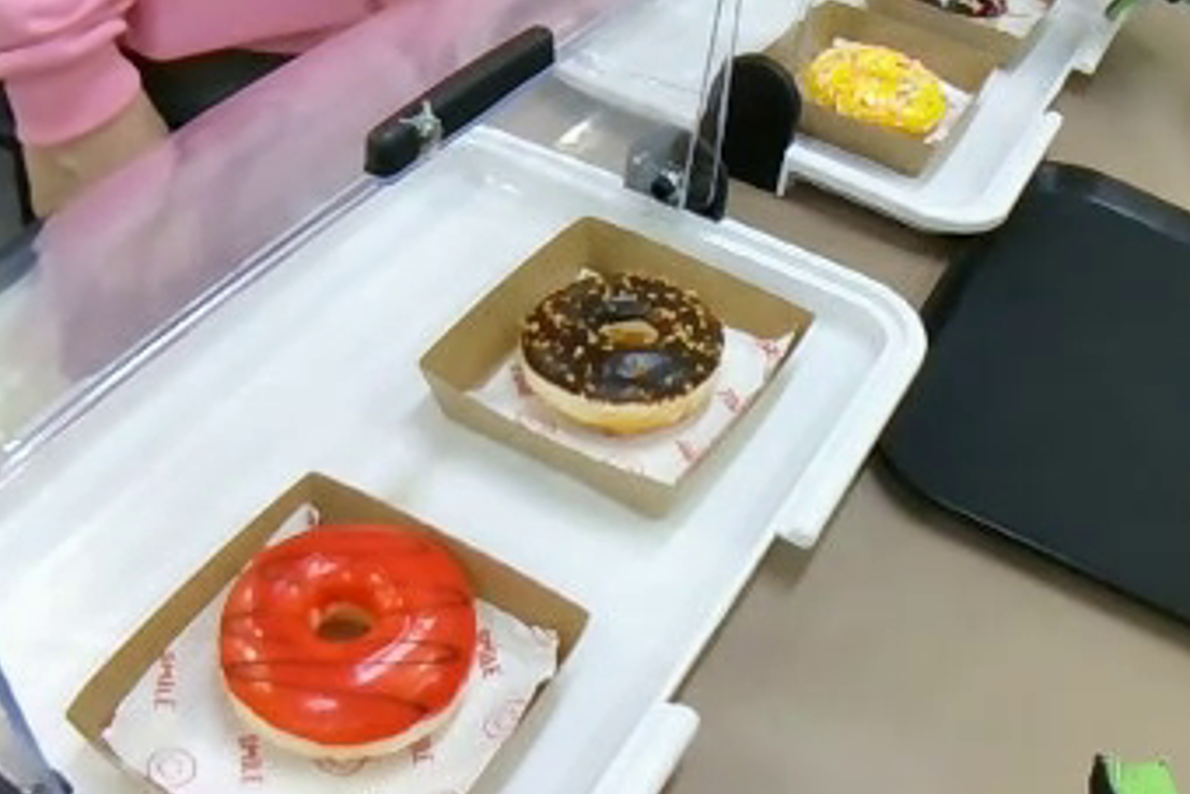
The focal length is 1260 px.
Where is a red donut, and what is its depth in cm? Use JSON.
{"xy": [348, 624], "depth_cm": 43.1}
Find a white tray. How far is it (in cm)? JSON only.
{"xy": [327, 341], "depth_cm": 57.6}
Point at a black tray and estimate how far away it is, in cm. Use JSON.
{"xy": [1149, 397], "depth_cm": 63.4}
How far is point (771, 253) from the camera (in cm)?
63.2
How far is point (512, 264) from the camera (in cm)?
63.0
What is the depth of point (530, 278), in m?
0.584
